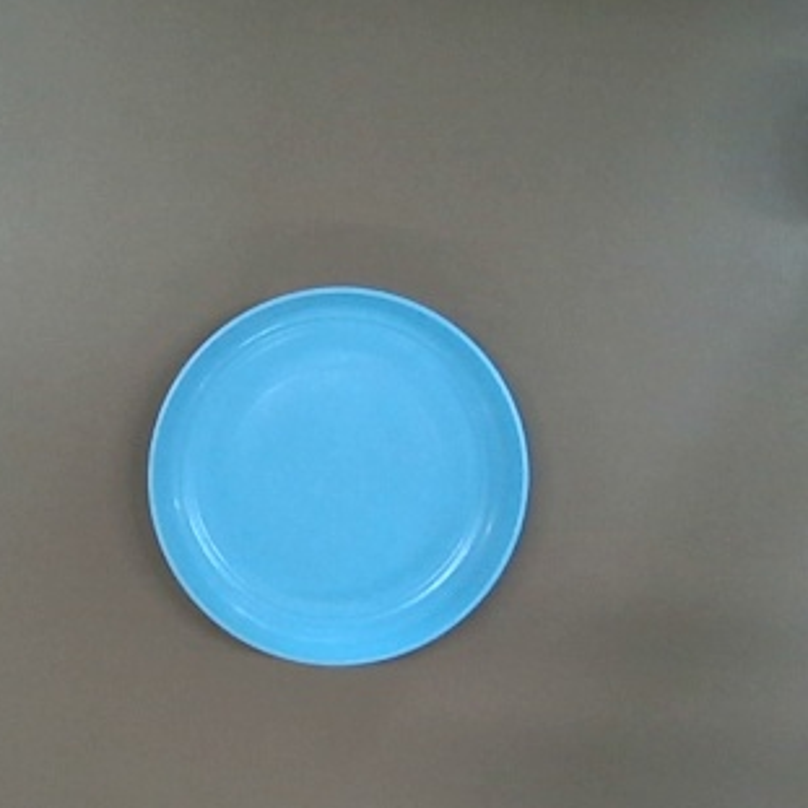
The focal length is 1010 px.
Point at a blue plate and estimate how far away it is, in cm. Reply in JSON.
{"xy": [339, 445], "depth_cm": 54.1}
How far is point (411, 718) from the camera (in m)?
0.569
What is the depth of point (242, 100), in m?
0.518
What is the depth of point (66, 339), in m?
0.541
